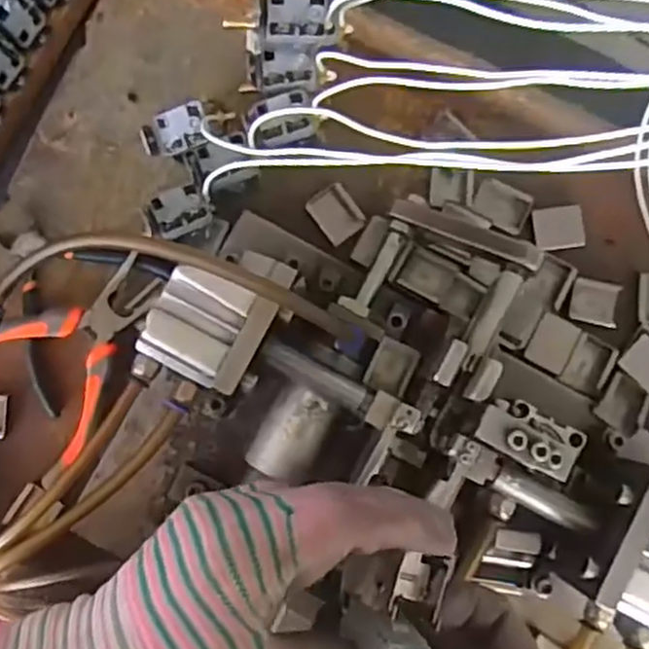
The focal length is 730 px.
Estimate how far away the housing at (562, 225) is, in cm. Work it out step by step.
Opposite edges: (532, 232), (584, 225)
Real size ≈ 3.2 cm
Size in the image = √((584 − 532)² + (232 − 225)²) = 52 px
Distance = focal length × real size ÷ size in the image = 730 × 3.2 ÷ 52 = 44.9 cm
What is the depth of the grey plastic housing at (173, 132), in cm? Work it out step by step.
Opposite edges: (141, 142), (206, 117)
Real size ≈ 3.8 cm
Size in the image = √((206 − 141)² + (142 − 117)²) = 70 px
Distance = focal length × real size ÷ size in the image = 730 × 3.8 ÷ 70 = 39.6 cm
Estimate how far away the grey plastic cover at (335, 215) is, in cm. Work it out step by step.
Opposite edges: (319, 191), (353, 236)
Real size ≈ 3.6 cm
Size in the image = √((353 − 319)² + (236 − 191)²) = 56 px
Distance = focal length × real size ÷ size in the image = 730 × 3.6 ÷ 56 = 46.9 cm
